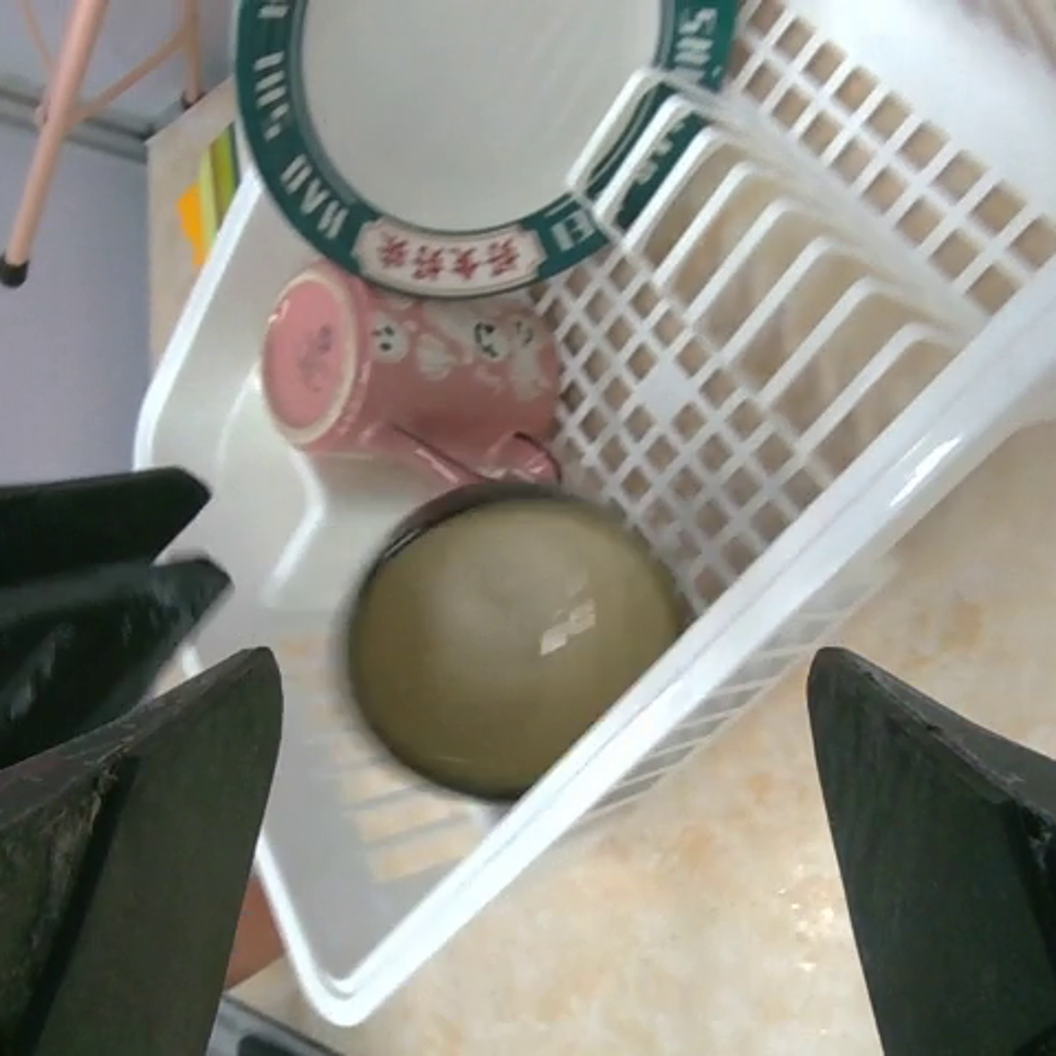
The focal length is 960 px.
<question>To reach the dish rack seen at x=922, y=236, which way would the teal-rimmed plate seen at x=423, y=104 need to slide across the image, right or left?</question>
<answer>right</answer>
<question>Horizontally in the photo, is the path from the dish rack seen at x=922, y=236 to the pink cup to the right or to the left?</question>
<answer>left</answer>
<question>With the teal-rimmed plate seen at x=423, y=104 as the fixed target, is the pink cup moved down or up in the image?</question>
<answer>up</answer>
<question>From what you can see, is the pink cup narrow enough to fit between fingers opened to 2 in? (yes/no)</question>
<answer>No.</answer>
